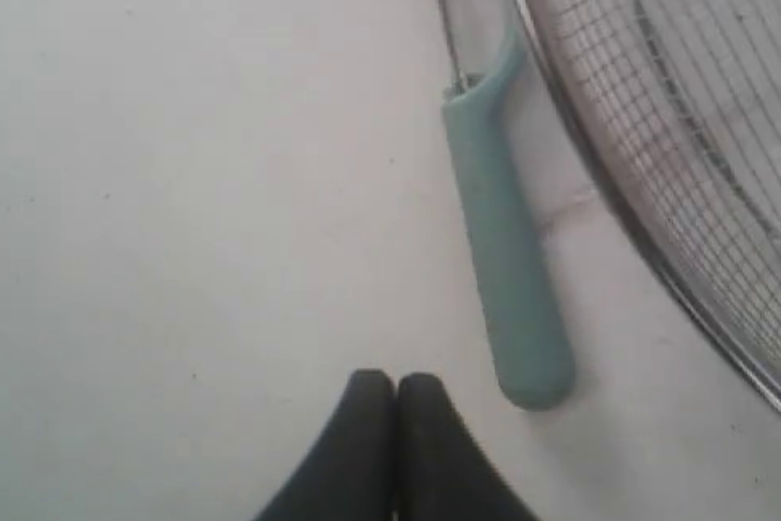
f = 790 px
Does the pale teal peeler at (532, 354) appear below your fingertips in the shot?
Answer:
No
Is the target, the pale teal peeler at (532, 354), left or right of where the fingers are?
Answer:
Right
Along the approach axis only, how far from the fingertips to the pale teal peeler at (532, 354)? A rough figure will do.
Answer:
4 inches
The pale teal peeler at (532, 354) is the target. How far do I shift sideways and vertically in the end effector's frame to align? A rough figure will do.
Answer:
Right: 2 inches, then down: 2 inches
